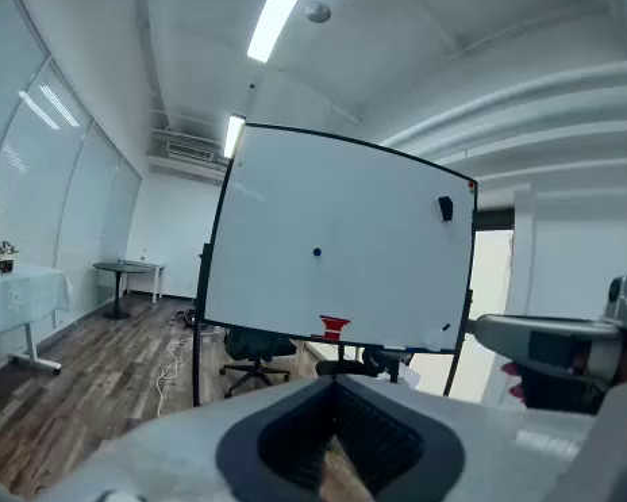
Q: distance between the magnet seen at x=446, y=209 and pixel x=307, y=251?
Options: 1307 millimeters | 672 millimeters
672 millimeters
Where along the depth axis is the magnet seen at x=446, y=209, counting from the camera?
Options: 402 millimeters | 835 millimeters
835 millimeters
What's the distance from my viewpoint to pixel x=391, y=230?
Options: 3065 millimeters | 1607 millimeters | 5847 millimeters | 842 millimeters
842 millimeters
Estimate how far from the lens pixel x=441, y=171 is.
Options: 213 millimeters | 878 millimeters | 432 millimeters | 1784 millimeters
878 millimeters
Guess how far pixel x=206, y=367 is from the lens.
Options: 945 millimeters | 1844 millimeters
1844 millimeters
